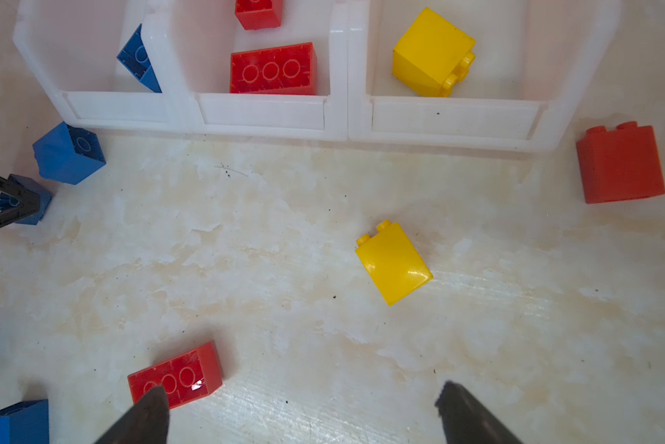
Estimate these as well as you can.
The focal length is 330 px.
Seen from the wrist camera, if the gripper carried a box over to the small red square lego at (619, 157), which way would the gripper move, left or right?
Answer:
right
Suppose someone pokes the small red square lego at (619, 157) so it slides right in the picture; does it go away from the centre or toward the centre of the frame?
Answer:
away from the centre
If the image is covered over from the top downward, is the small red square lego at (619, 157) hidden before the yellow square brick at (391, 260)?
Answer:
yes
If the photo were read like a map with north at the top, which of the small red square lego at (619, 157) or the yellow square brick at (391, 260) would be further south?
Answer:
the yellow square brick
